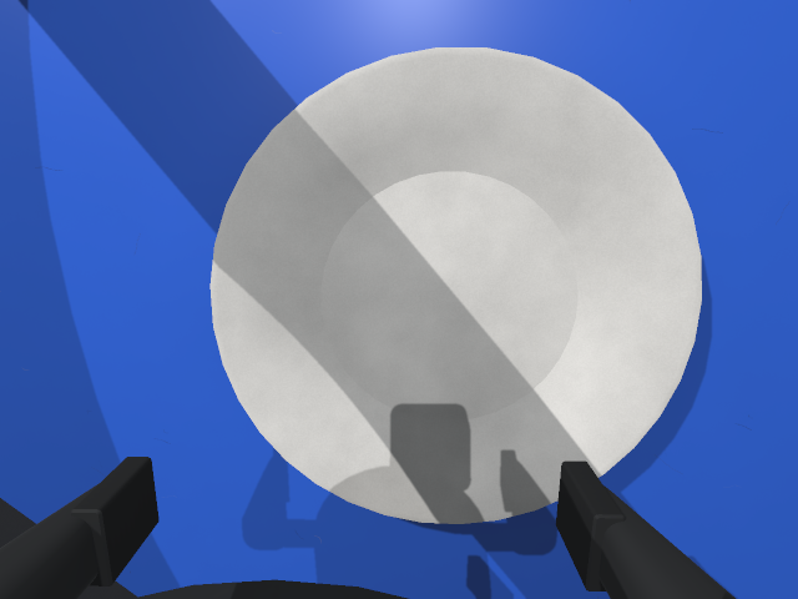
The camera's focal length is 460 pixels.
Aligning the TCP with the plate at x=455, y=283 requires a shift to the right.
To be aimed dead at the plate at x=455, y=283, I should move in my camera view up.
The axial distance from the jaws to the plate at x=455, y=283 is 11.1 cm.
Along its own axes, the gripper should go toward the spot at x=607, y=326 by 10.8 cm to the right and 1.4 cm up.
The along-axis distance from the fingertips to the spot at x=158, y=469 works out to 12.1 cm.
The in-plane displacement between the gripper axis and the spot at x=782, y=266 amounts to 18.8 cm to the right and 4.1 cm up.
